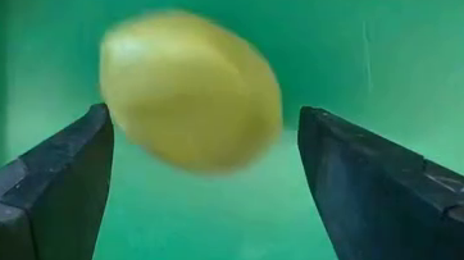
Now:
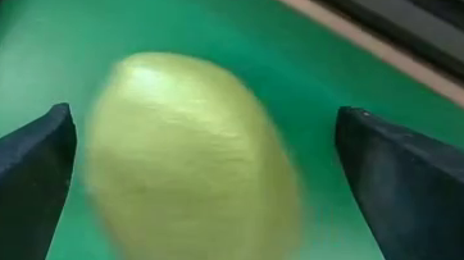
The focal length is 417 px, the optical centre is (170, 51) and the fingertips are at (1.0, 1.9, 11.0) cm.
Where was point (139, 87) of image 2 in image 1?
[125, 53]
